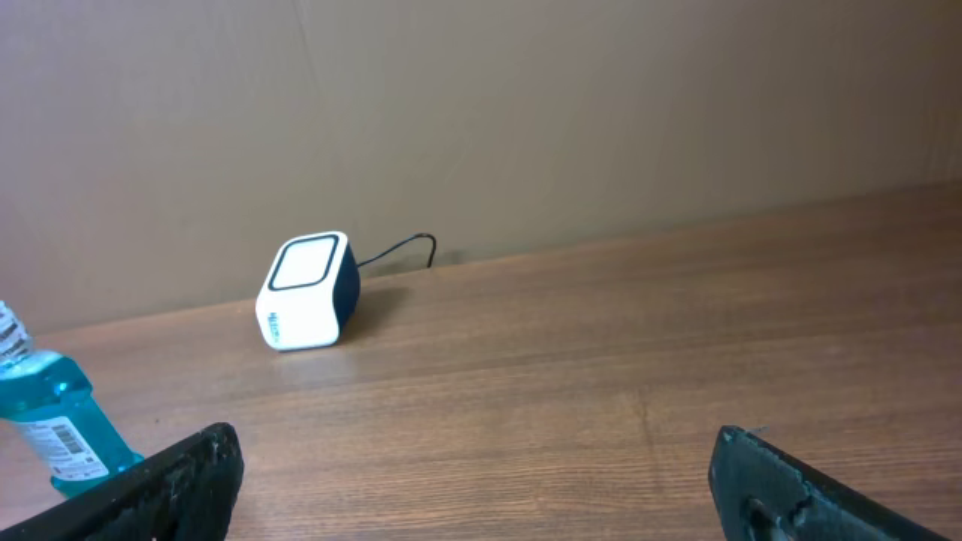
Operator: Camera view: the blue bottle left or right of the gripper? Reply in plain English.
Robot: left
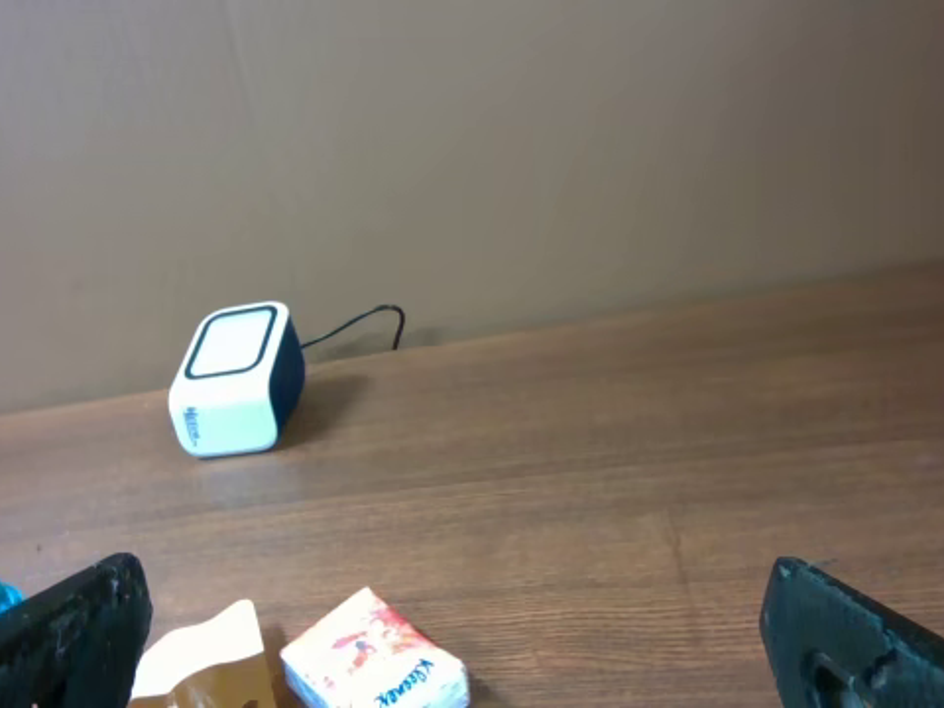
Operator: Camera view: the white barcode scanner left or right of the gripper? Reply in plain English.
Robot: left
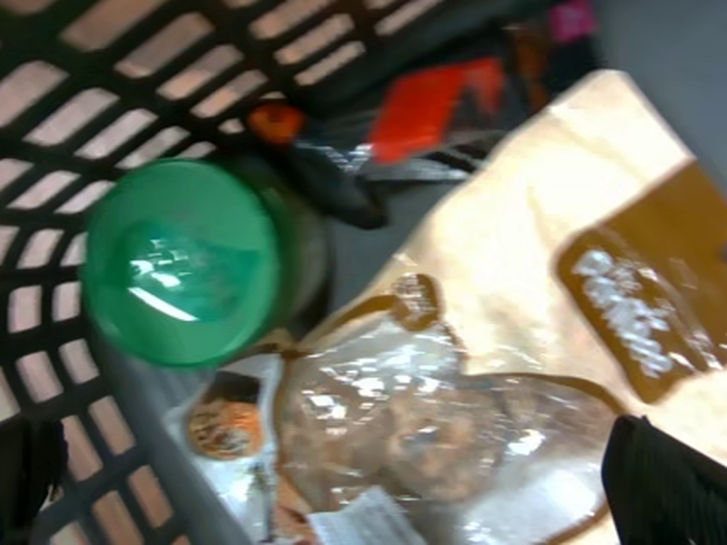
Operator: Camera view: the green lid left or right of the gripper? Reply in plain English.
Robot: left
